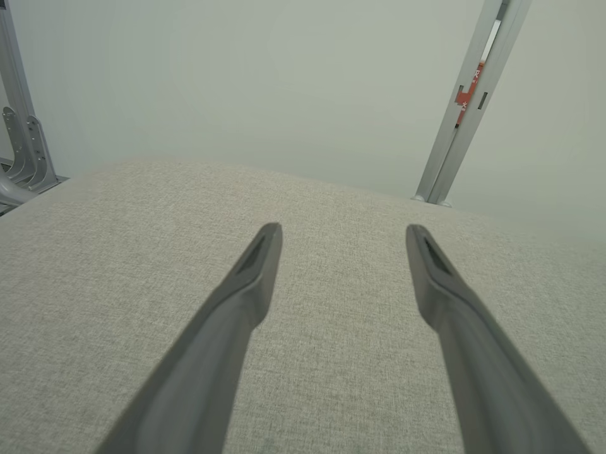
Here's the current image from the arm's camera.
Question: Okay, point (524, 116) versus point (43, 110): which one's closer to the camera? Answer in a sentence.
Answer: The nearer one is point (524, 116).

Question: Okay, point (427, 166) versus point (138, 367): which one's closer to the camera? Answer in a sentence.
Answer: The nearer one is point (138, 367).

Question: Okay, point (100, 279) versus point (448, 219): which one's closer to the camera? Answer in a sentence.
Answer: The nearer one is point (100, 279).

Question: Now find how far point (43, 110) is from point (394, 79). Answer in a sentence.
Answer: I get 34 in.

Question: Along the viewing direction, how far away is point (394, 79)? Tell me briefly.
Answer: Roughly 24 in from the viewpoint.

